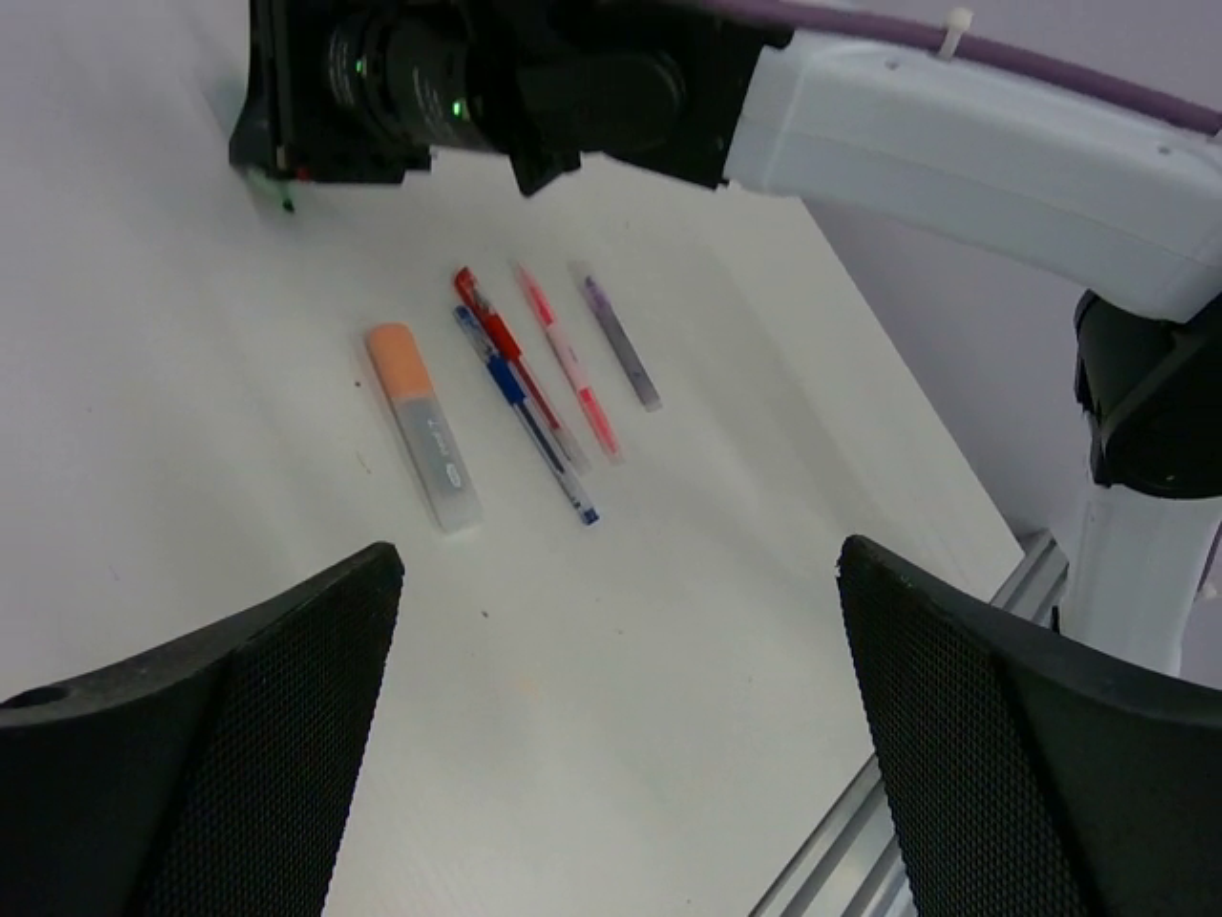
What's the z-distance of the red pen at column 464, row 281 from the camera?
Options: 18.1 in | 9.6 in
18.1 in
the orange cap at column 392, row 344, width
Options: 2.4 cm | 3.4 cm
2.4 cm
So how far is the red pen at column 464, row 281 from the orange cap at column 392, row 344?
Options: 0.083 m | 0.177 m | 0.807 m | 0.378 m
0.083 m
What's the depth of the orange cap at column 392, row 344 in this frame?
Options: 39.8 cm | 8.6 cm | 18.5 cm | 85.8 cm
39.8 cm
